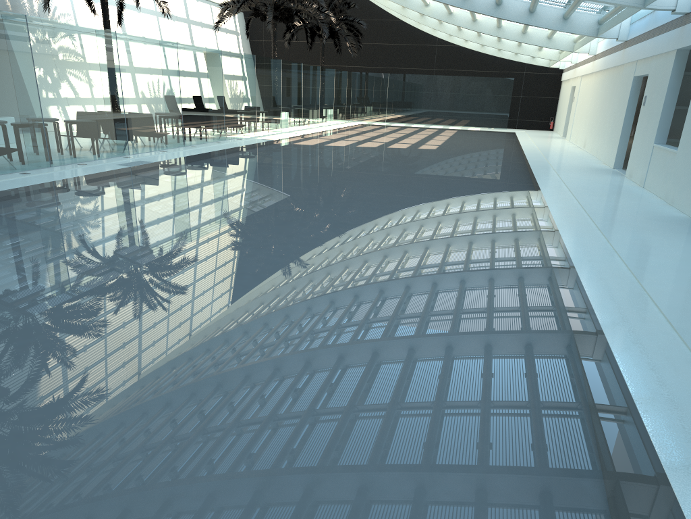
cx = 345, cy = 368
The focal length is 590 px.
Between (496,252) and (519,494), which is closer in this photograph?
(519,494)

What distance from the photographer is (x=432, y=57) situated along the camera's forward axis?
34258mm

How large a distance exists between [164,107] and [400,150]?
7482 mm

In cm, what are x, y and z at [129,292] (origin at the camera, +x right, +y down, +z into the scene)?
(-190, -67, 516)

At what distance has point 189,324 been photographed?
4533mm

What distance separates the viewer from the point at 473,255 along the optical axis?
6.83 meters

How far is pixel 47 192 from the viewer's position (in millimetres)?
9513

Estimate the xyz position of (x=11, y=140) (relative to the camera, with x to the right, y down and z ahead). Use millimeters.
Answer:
(-6120, -4192, 10790)

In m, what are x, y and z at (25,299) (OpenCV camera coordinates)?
(-2.66, -0.58, 4.90)

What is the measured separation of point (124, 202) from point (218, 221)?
202 cm

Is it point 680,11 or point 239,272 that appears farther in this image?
point 680,11

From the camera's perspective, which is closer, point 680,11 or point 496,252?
point 496,252

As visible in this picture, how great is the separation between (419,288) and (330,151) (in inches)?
541

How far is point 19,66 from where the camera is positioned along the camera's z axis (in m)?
10.7

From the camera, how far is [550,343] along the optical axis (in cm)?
447

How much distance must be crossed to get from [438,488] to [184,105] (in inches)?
657

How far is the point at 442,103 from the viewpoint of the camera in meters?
33.9

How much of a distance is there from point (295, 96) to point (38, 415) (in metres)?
25.3

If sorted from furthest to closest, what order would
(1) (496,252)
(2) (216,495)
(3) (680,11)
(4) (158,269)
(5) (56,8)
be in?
(5) (56,8) > (3) (680,11) > (1) (496,252) > (4) (158,269) > (2) (216,495)

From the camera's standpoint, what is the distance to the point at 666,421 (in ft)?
11.2

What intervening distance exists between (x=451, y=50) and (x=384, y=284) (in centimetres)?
3368

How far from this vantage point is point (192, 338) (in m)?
4.28

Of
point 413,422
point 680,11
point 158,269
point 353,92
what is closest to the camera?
point 413,422
